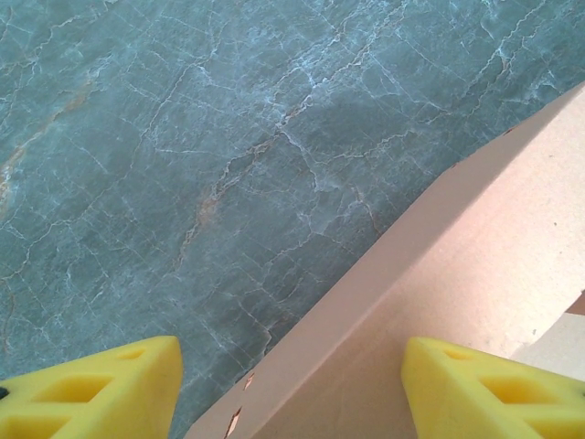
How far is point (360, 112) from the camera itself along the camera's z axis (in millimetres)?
207

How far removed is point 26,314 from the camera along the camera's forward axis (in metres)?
0.19

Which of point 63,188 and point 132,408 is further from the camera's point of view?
point 63,188

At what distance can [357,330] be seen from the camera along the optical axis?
3.66 inches

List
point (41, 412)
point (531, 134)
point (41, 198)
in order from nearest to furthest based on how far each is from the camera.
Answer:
point (41, 412)
point (531, 134)
point (41, 198)

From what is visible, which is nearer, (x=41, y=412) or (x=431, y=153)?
(x=41, y=412)

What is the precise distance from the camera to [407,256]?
0.349 feet

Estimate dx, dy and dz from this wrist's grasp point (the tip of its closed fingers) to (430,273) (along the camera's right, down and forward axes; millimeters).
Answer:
(36, -21, 1)

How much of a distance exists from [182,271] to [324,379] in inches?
4.79

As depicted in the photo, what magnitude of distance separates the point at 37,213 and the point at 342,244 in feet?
0.55

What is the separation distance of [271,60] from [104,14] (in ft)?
0.34

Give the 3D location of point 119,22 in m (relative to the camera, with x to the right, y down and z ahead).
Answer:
(-0.101, -0.118, 0.212)

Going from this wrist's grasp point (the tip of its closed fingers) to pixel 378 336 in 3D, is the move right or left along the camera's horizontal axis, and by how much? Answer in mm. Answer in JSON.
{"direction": "right", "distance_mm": 22}

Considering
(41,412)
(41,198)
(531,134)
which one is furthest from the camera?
(41,198)

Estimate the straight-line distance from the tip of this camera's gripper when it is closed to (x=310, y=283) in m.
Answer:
0.10

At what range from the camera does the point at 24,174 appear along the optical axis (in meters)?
0.20

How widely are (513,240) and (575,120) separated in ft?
0.13

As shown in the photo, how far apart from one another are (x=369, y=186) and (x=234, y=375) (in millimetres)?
125

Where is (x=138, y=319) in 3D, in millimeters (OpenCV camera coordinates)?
(-79, 52, 189)

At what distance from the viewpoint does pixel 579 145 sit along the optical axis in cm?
10.0

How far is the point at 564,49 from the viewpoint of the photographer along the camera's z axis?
21.5 centimetres

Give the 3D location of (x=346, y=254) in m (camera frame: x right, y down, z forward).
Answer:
(0.032, 0.019, 0.196)

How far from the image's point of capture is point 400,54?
213 millimetres

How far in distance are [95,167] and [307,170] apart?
0.12 meters

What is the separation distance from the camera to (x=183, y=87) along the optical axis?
207mm

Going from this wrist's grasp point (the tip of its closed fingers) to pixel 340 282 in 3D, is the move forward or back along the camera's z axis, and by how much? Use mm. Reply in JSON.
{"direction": "forward", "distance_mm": 92}

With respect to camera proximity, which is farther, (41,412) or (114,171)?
(114,171)
